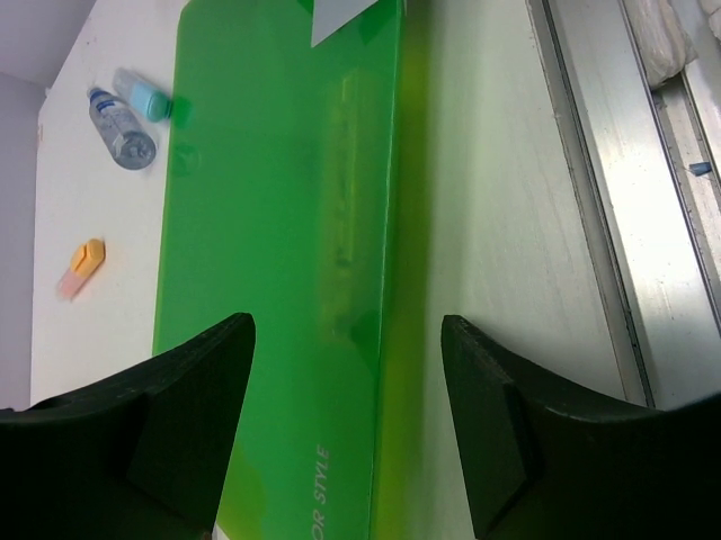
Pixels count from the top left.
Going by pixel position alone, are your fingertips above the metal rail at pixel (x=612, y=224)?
No.
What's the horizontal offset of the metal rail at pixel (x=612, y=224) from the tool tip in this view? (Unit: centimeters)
From here, 7.4 cm to the right.
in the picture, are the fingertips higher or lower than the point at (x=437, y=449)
The fingertips are higher in the picture.
